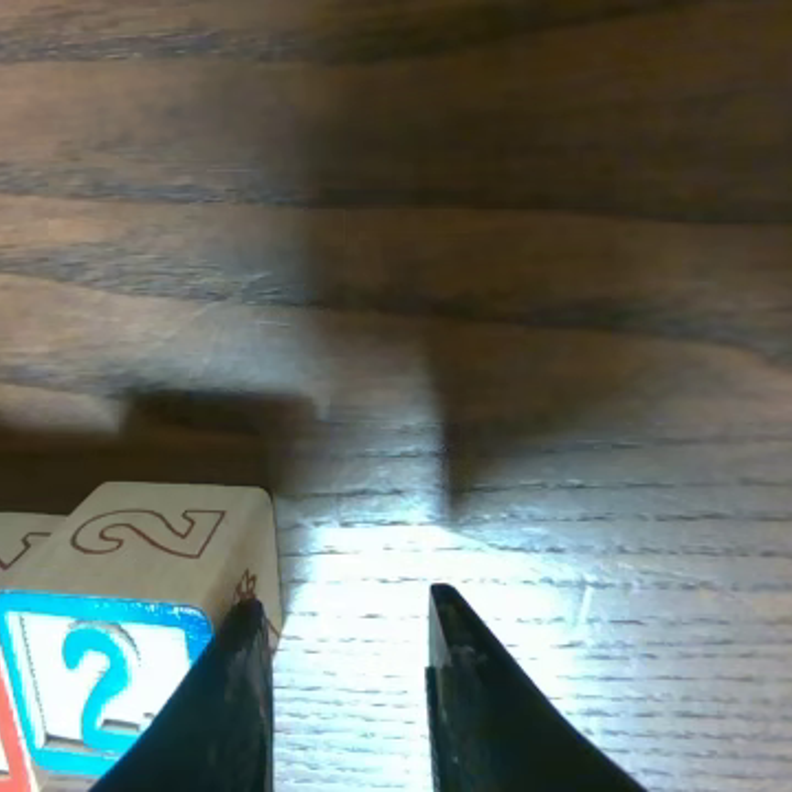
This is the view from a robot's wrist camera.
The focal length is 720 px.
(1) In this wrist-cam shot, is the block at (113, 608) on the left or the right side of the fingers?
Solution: Left.
